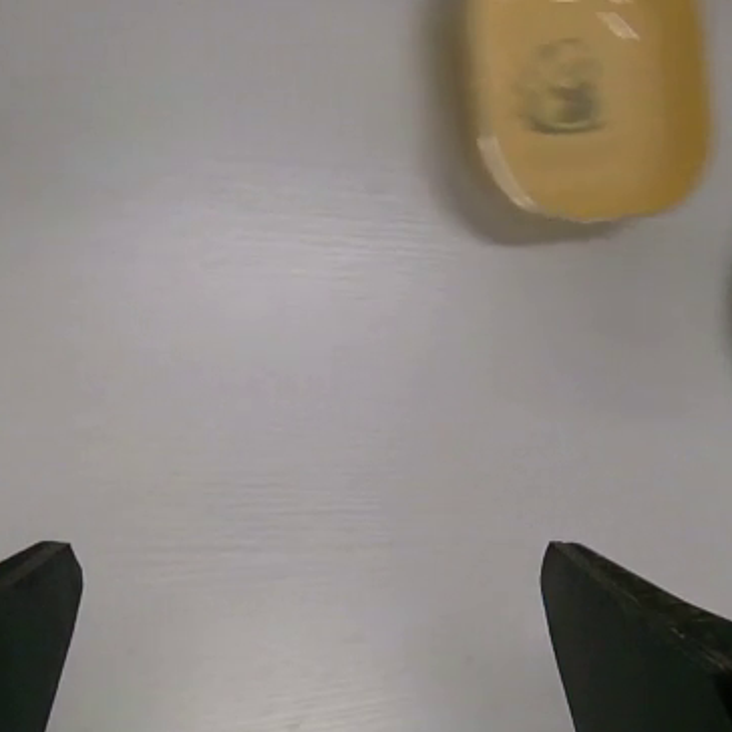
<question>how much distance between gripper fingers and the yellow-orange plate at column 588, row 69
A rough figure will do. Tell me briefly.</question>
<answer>Approximately 38 cm.</answer>
